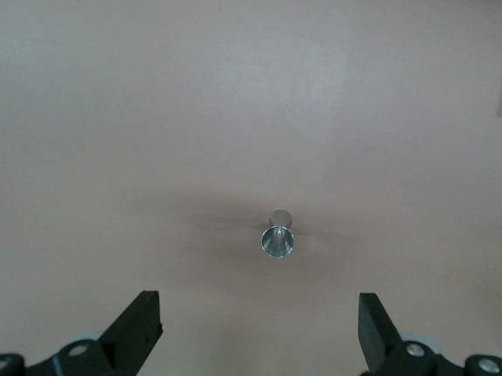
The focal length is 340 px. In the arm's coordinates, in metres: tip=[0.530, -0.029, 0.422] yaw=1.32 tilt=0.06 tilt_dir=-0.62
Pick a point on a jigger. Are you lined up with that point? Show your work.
Jigger: at (278, 238)
Going straight down, the gripper lands at: (282, 169)
Error right in the image ~ -0.006 m
Error up in the image ~ -0.094 m
Image right, in the arm's axes = (cos(yaw), sin(yaw)) = (cos(1.32), sin(1.32)) = (0.248, 0.969)
Image up, in the arm's axes = (-sin(yaw), cos(yaw)) = (-0.969, 0.248)
Move = error right * image right + error up * image up = -0.006 * (0.248, 0.969) + (-0.094) * (-0.969, 0.248) = (0.090, -0.029) m
Goal = tip + move = (0.530, -0.029) + (0.090, -0.029) = (0.620, -0.058) m
Distance to move = sqrt(0.090**2 + (-0.029)**2) = 0.095 m
Lined up (within 0.02 m)? 0.095 >= 0.02, so no
